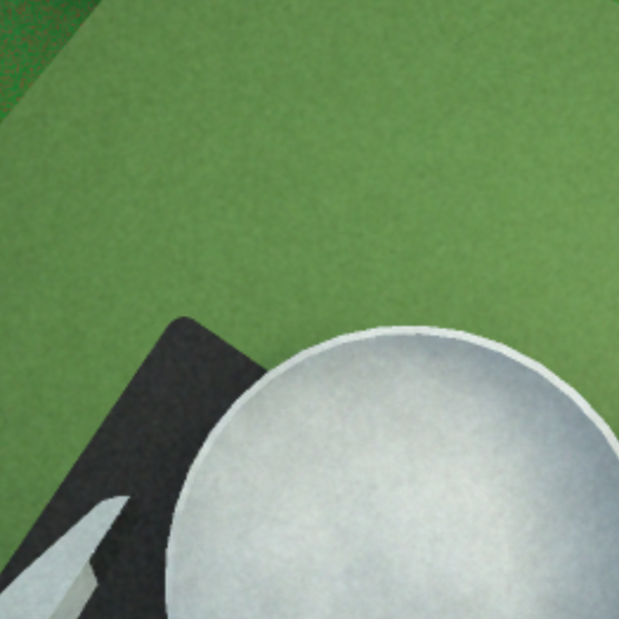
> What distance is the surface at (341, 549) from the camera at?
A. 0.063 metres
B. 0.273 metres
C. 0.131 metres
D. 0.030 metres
B.
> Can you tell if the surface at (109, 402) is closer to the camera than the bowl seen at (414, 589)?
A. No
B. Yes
A.
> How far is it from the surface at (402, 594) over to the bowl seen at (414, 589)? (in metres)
0.005 metres
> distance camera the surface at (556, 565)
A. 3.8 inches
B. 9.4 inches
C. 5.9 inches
B.
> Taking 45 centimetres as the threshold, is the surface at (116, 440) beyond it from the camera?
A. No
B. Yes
A.
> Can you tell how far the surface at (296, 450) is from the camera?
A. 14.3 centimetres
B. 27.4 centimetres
B.
